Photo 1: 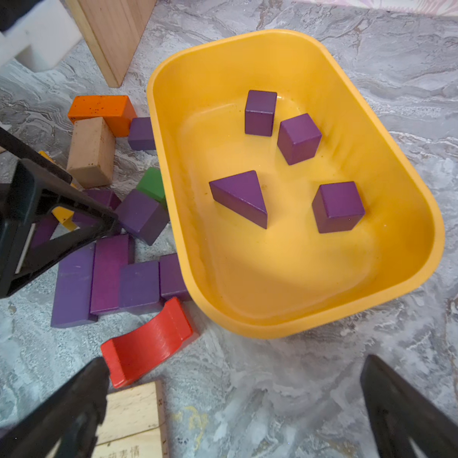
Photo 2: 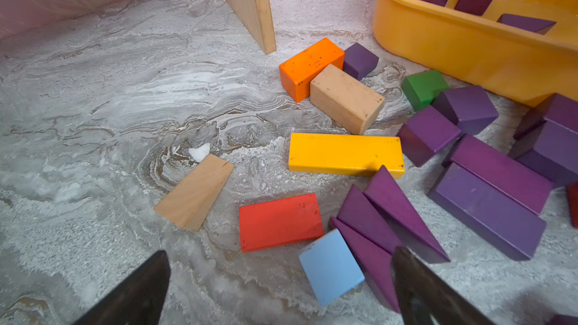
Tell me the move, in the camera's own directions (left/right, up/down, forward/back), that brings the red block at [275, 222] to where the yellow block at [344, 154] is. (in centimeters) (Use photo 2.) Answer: 6 to the right, 4 up, 2 forward
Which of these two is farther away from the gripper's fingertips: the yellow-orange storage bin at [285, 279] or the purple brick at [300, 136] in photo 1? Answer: purple brick
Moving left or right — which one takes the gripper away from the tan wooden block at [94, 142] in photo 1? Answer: right
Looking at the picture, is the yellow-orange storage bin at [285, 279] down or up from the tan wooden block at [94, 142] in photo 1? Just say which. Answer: down
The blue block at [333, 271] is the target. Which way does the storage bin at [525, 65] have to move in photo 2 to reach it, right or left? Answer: left
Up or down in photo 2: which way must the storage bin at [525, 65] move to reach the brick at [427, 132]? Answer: down
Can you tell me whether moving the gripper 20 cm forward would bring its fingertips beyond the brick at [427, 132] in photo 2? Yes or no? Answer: yes
